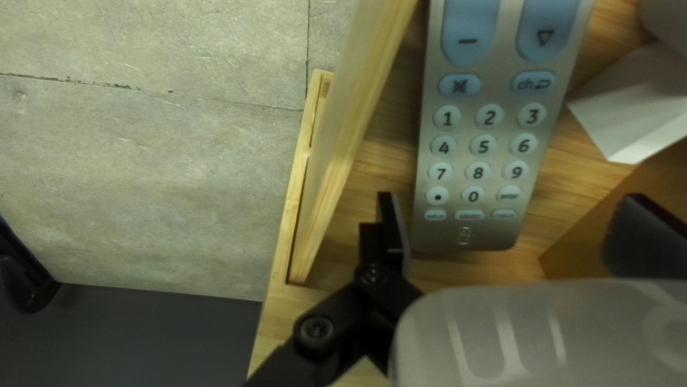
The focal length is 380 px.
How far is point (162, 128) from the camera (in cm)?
29.2
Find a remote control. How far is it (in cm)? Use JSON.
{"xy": [502, 42], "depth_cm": 12.0}
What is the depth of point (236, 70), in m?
0.252
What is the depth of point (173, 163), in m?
0.320
